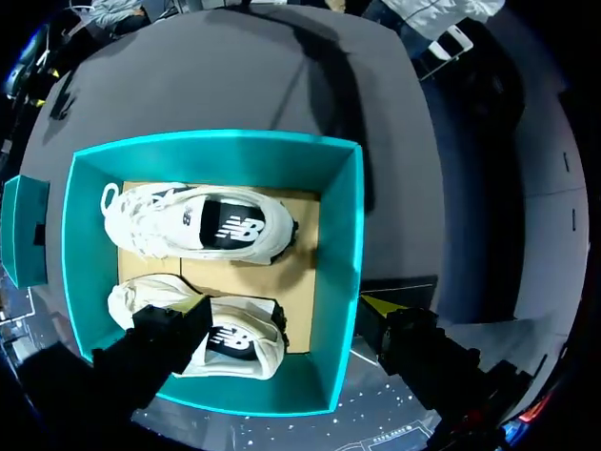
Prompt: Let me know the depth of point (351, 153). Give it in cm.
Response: 18.2 centimetres

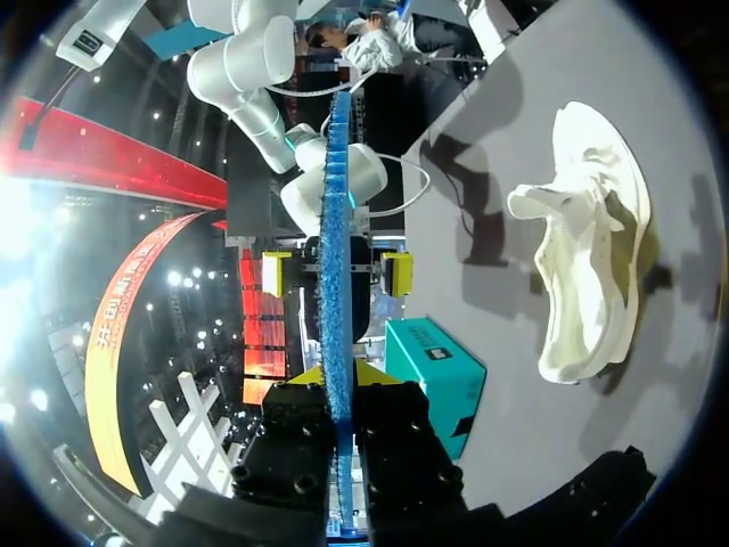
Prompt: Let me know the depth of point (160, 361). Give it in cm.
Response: 378.2 centimetres

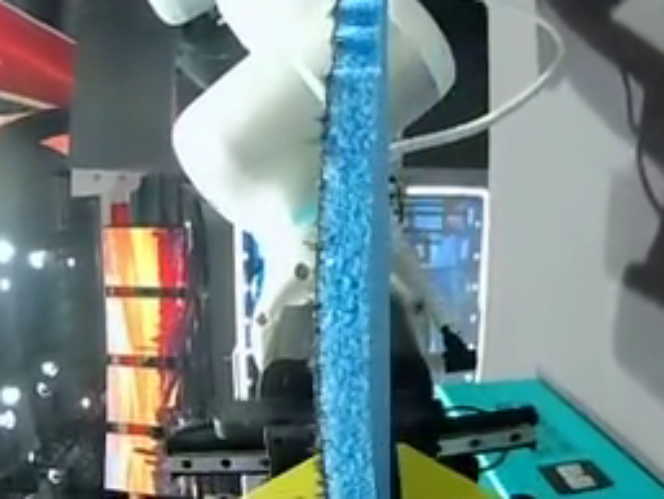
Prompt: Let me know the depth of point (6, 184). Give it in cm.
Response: 510.7 centimetres

